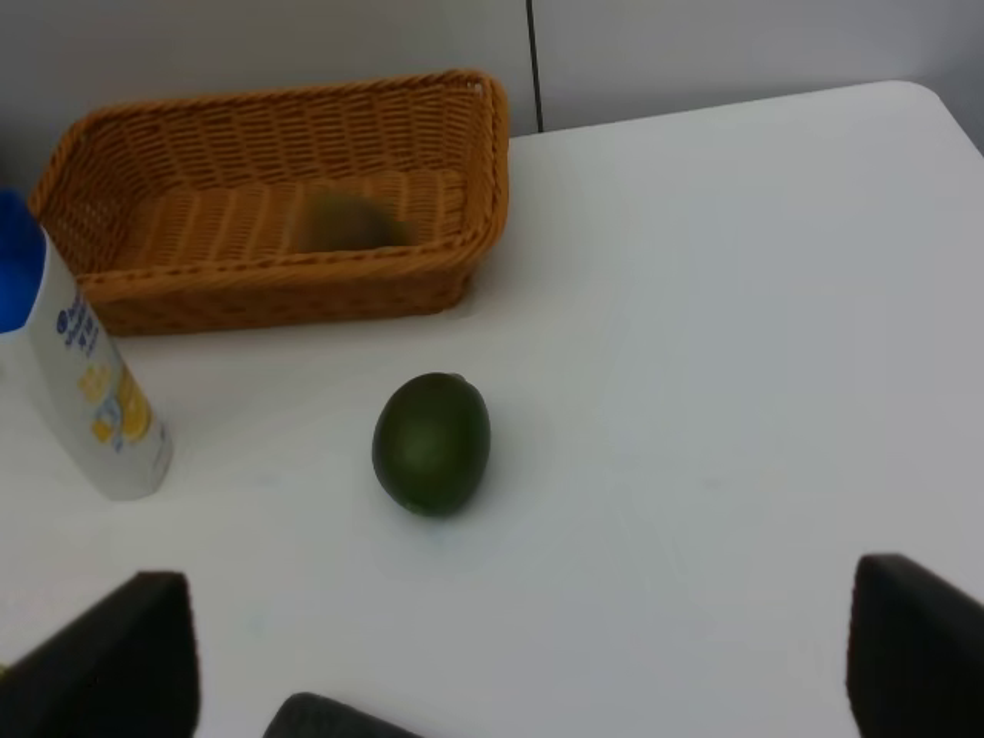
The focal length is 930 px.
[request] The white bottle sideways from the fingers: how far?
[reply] 7.0 inches left
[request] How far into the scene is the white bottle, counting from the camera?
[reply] 15.7 inches
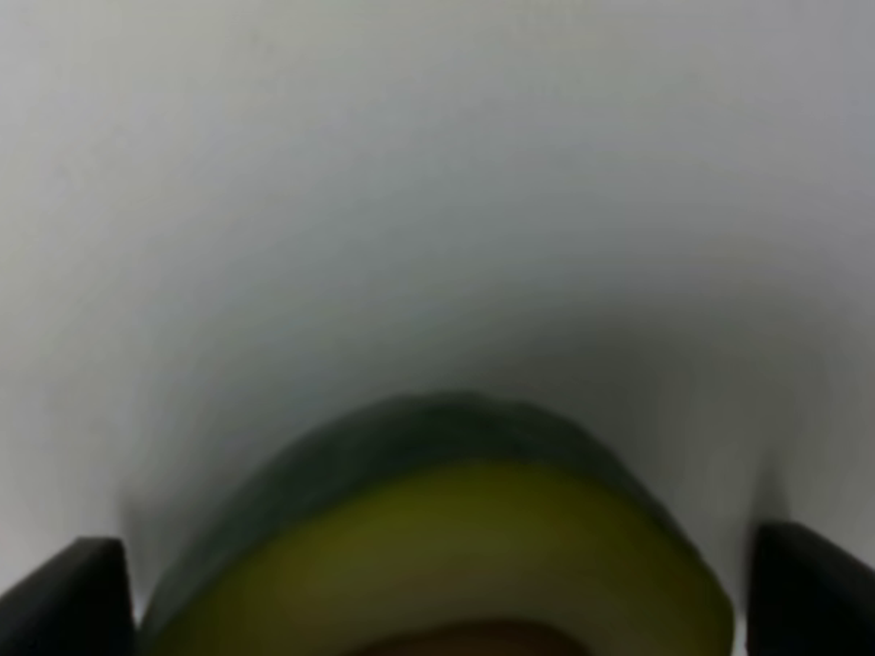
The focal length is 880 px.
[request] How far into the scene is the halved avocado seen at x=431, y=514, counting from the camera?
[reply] 3.6 inches
